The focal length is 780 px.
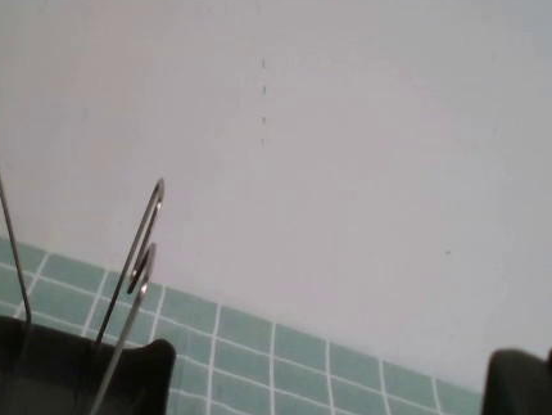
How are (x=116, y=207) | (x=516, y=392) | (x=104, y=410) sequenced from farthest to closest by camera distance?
1. (x=116, y=207)
2. (x=104, y=410)
3. (x=516, y=392)

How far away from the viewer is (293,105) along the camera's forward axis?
21.87 inches

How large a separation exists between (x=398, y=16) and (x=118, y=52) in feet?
0.634

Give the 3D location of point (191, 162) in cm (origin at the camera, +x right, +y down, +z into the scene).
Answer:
(-6.3, -3.4, 57.7)

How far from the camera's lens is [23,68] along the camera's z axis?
0.549 metres

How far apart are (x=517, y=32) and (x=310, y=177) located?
17.3 centimetres

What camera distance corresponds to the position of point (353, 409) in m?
0.579

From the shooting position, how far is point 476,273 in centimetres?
62.0

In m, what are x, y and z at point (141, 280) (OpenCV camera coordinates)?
(-0.105, 0.058, 0.607)

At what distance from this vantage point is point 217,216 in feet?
1.956

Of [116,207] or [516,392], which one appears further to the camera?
[116,207]

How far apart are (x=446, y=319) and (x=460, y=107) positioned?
18.2cm

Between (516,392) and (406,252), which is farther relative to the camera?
(406,252)

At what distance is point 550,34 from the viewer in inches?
20.94

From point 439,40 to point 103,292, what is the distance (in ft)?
1.003

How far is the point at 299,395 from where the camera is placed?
568 mm

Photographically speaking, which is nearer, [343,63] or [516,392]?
[516,392]

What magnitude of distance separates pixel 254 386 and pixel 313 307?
3.94 inches

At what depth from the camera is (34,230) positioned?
0.604 meters

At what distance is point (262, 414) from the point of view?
1.747 ft

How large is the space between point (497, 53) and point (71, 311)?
1.139 ft

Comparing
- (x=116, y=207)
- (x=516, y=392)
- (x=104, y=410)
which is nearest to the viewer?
(x=516, y=392)

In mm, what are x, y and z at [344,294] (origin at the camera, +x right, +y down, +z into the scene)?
(55, 70, 629)
